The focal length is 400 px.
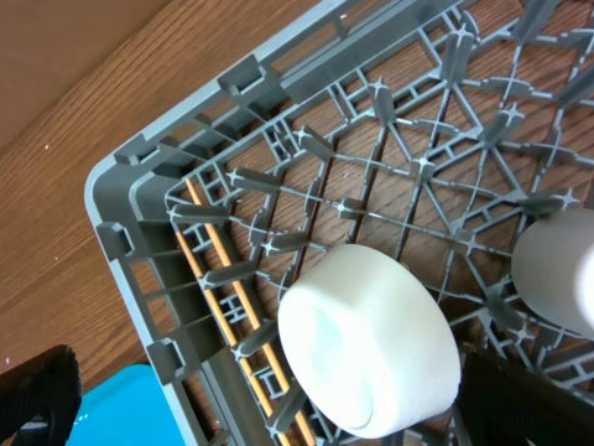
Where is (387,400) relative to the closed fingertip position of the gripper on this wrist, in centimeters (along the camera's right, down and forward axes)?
(5.4, 5.7, 11.6)

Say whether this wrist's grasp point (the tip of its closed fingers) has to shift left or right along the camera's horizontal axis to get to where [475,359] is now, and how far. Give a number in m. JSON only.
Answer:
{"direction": "right", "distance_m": 0.047}

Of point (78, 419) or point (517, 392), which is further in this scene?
point (78, 419)

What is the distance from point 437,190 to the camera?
306mm

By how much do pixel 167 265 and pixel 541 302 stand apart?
10.49 inches

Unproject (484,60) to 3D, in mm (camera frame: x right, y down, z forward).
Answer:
(135, -118, 298)

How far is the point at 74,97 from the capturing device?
414 millimetres

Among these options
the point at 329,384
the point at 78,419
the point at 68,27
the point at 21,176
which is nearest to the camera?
the point at 329,384

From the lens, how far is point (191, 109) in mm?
261

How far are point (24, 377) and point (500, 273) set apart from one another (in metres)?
0.29

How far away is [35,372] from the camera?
7.5cm

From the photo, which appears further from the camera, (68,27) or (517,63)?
(68,27)

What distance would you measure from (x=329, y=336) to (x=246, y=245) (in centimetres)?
14.6

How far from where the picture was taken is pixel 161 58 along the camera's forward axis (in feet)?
1.26

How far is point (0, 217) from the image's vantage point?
0.45 metres

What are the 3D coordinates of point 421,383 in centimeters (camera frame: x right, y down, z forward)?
(6.4, 8.3, 21.2)

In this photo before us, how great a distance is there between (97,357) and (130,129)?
0.786ft

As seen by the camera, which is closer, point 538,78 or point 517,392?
point 517,392

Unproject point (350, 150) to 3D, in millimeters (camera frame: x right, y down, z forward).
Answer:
(43, -58, 326)

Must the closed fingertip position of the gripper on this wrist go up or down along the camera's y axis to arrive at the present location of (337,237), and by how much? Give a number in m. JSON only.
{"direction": "up", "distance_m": 0.023}

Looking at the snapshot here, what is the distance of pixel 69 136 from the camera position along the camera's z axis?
1.367 feet

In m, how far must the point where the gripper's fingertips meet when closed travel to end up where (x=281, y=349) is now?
0.24

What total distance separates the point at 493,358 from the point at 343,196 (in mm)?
248

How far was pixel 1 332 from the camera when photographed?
0.45m

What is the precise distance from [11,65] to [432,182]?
386mm

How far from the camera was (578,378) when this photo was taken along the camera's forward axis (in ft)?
0.91

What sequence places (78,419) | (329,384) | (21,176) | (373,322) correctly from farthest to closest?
(21,176) → (78,419) → (329,384) → (373,322)
